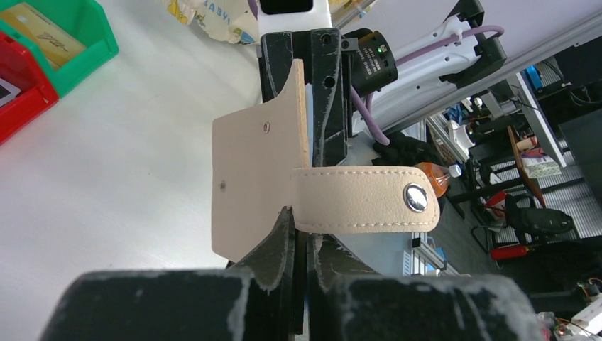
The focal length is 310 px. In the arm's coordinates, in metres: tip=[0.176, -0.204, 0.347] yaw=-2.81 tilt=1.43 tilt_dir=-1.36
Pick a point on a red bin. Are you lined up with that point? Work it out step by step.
Red bin: at (21, 72)
Spot straight below the gripper: (302, 209)
Gap right in the image ≈ -0.171 m
Gap up in the image ≈ 0.209 m
Image right, in the arm's axes = (cos(yaw), sin(yaw)) = (cos(-2.81), sin(-2.81)) = (-0.946, -0.326)
Image up, in the arm's axes = (-sin(yaw), cos(yaw)) = (0.326, -0.946)
Move = gap right × image right + gap up × image up = -0.171 × (-0.946, -0.326) + 0.209 × (0.326, -0.946) = (0.230, -0.142) m
Goal = tip + move = (0.176, -0.204) + (0.230, -0.142) = (0.406, -0.346) m
Distance to move = √(0.230² + (-0.142)²) = 0.270 m
Lined up (within 0.02 m)? 0.270 ≥ 0.02, so no
